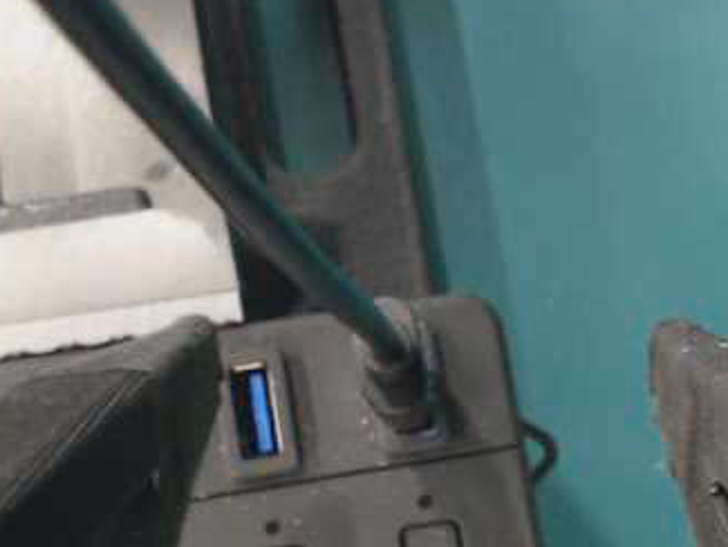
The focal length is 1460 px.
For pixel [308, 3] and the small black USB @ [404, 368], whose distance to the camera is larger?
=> pixel [308, 3]
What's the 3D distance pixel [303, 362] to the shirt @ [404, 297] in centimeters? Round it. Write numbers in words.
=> not in this picture
